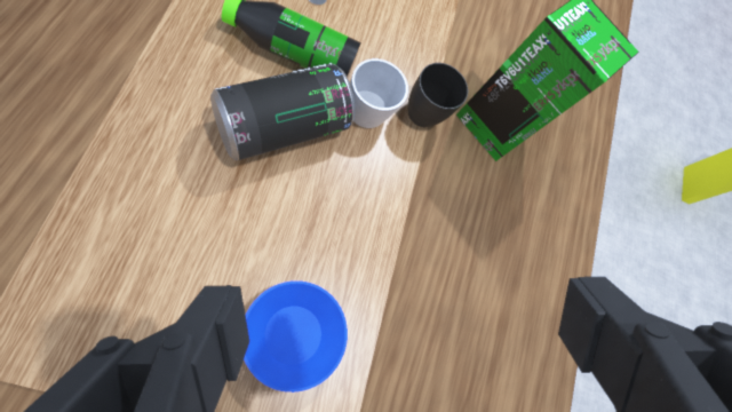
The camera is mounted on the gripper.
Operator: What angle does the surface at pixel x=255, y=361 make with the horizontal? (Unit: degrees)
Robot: 46°.
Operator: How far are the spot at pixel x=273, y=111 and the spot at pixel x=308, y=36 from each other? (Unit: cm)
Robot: 10.5 centimetres.
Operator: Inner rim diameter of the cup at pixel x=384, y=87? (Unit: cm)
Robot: 5.4 centimetres.
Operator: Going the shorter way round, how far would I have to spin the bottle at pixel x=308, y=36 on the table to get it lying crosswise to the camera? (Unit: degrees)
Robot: 18°.
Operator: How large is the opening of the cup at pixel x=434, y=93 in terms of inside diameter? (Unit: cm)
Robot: 5.2 centimetres.
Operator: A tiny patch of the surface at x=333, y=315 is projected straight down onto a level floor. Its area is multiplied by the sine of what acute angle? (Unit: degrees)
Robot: 44°.
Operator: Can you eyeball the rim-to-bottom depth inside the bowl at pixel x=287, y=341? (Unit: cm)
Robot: 1.8 centimetres.
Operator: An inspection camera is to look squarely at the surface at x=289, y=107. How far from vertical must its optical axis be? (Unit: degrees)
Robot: 23°.
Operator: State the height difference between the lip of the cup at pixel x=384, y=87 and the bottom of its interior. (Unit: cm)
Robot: 4.7 centimetres.
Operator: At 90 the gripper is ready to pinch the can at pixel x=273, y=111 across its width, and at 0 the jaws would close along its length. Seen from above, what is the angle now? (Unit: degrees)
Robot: 23°.
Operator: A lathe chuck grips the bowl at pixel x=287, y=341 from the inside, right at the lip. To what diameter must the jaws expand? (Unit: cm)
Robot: 8.5 centimetres.
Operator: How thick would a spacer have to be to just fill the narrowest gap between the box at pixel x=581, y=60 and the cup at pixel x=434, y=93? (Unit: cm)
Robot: 1.8 centimetres.
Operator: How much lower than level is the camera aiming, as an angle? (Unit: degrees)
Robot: 66°.
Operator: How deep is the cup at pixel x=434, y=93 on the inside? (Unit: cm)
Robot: 5.4 centimetres.
